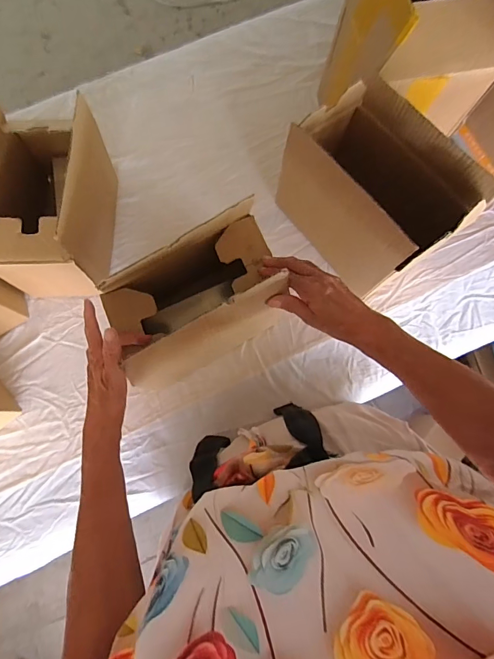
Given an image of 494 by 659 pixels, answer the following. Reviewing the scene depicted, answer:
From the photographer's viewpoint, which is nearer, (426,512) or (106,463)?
(426,512)

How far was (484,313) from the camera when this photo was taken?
729 millimetres

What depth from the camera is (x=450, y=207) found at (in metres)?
0.583

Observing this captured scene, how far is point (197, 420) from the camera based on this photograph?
2.124 ft

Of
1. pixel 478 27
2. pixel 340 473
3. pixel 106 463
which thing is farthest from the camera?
pixel 478 27

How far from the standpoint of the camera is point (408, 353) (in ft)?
1.386

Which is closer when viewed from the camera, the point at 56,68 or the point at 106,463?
the point at 106,463

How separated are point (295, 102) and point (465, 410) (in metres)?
0.676

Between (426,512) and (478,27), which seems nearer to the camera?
(426,512)

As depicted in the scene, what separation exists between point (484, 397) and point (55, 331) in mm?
617

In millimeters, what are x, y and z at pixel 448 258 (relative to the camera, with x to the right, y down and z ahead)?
(358, -133, 738)

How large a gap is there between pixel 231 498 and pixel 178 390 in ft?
1.216

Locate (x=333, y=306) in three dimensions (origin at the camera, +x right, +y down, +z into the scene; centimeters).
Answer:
(9.5, -2.9, 45.9)

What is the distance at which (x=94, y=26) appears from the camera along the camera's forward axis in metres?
1.646

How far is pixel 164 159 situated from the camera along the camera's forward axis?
0.723 m

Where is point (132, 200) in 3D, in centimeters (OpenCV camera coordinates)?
(-22.1, -24.7, 69.9)

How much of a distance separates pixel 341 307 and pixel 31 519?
1.887ft

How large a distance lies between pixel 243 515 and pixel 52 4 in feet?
7.845

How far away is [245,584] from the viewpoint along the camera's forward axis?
246 mm

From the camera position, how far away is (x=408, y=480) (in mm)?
263

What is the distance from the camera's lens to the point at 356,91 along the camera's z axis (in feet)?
1.733

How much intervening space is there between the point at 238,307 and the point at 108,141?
1.664ft

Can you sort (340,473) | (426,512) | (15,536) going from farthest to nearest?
1. (15,536)
2. (340,473)
3. (426,512)
